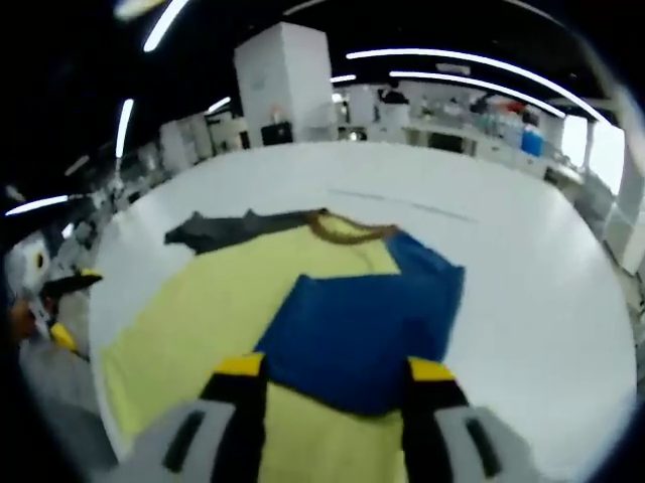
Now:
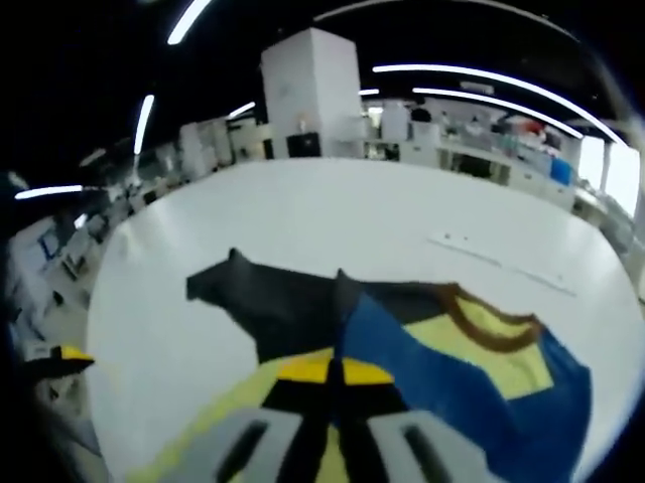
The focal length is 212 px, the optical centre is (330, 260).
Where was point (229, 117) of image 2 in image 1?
[207, 112]
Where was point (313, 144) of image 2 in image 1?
[286, 132]
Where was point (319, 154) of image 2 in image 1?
[291, 141]
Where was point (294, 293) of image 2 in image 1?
[222, 226]
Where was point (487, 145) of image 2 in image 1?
[459, 123]
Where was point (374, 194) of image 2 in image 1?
[306, 166]
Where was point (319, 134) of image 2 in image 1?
[292, 122]
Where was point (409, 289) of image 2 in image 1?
[290, 214]
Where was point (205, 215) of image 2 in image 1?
[181, 198]
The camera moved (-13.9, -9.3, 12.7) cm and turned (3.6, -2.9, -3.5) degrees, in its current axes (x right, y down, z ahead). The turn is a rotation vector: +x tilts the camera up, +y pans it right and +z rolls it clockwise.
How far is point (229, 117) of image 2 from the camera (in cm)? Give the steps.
Same point in image 1: (207, 112)
Lens distortion: too large to triangulate
Estimated depth ~ 446.0 cm
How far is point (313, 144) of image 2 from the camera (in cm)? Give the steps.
Same point in image 1: (286, 132)
Lens distortion: too large to triangulate
Estimated depth ~ 227.4 cm
